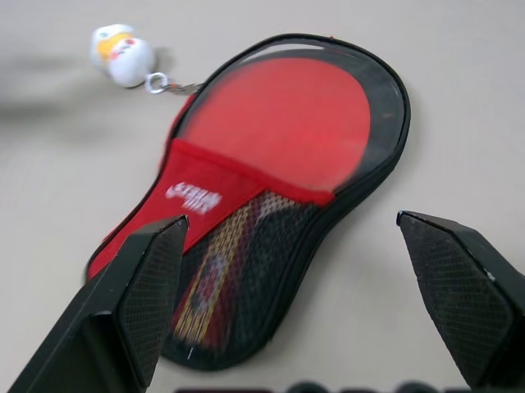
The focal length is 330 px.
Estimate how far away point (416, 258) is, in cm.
9.5
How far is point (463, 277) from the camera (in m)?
0.07
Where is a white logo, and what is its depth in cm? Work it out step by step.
Pixel: (199, 201)
Opposite edges: (188, 209), (196, 186)
Size in the image = √((196 − 188)² + (209 − 186)²) = 24 px
Actual size ≈ 1.6 cm
Depth = focal length × actual size / size in the image = 330 × 1.6 / 24 = 22.0 cm
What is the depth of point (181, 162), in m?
0.22
